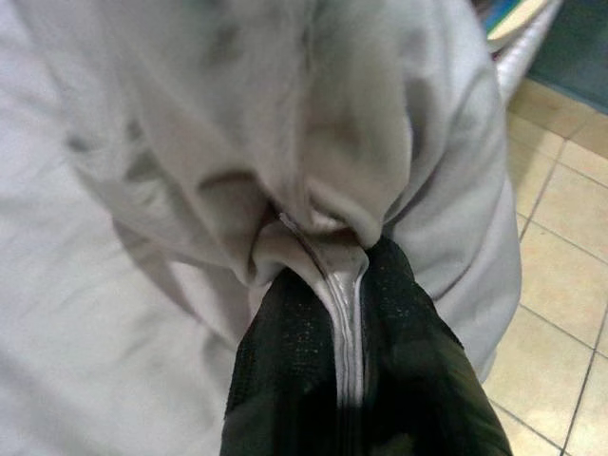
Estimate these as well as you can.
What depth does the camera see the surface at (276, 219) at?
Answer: 7.8 cm
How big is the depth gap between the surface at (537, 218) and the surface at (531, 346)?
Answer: 11.5 cm
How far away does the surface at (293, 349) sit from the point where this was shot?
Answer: 6.0 cm
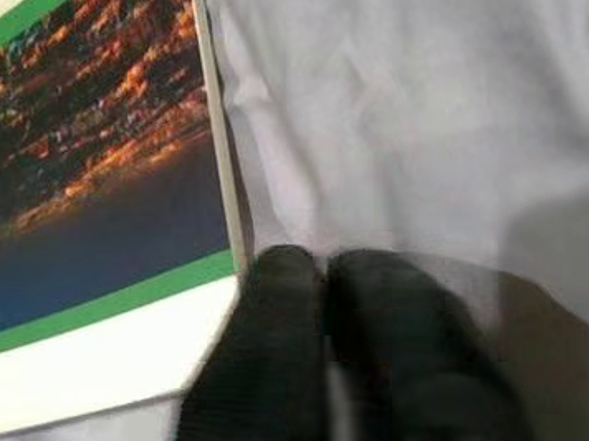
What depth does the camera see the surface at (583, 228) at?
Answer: 9.2 cm
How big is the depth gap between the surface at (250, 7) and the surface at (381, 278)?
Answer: 3.1 cm
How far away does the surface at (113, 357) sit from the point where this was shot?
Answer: 12.5 cm
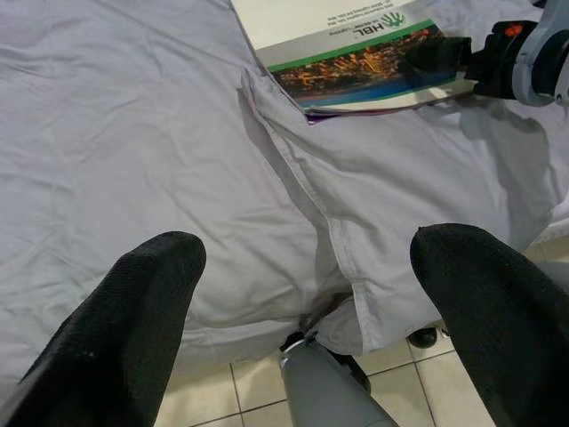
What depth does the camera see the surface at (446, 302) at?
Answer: 8.8 cm
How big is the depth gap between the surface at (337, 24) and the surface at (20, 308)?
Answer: 8.5 cm
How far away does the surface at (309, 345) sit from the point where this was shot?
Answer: 43.7 cm
